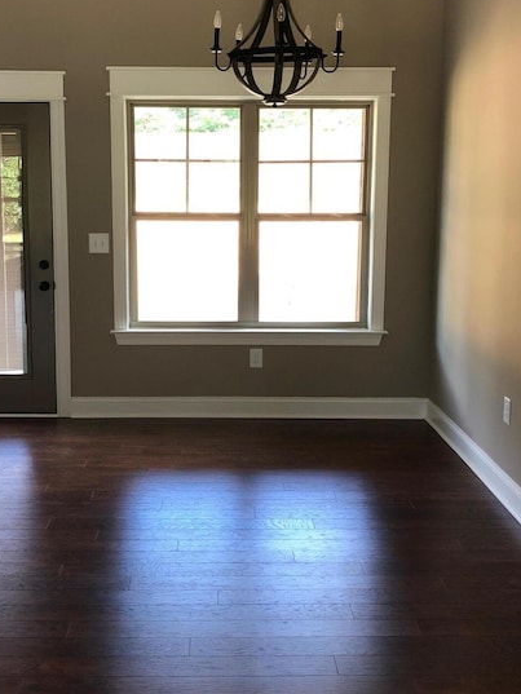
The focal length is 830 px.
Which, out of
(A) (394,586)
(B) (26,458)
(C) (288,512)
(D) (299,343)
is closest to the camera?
(A) (394,586)

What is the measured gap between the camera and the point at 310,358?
212 inches

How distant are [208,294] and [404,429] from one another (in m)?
1.49

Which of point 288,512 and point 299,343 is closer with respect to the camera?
point 288,512

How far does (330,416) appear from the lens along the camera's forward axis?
17.9 ft

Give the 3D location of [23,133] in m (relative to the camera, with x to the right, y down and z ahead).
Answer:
(-1.45, -1.31, 4.98)

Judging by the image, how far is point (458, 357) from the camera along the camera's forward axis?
4796mm

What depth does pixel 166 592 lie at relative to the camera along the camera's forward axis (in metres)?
3.07

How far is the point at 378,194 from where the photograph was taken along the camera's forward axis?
5.20 m

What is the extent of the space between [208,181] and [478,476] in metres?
2.38

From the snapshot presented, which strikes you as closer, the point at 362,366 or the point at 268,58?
the point at 268,58

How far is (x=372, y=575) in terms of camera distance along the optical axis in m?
3.24

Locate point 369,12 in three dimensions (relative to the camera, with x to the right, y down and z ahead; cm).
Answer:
(66, -203, 503)

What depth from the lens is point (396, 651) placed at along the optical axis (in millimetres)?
2721

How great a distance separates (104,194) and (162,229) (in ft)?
1.40

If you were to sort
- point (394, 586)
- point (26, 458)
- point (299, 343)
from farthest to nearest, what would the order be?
point (299, 343), point (26, 458), point (394, 586)

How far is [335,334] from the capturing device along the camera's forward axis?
5338 millimetres

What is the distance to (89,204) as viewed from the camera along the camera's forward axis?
16.7ft

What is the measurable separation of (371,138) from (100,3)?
1.85 metres

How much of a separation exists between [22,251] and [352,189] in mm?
2107

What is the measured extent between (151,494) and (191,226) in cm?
191

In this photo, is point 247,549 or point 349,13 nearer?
point 247,549

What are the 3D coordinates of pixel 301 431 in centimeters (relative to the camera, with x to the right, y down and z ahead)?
(25, 52, 516)
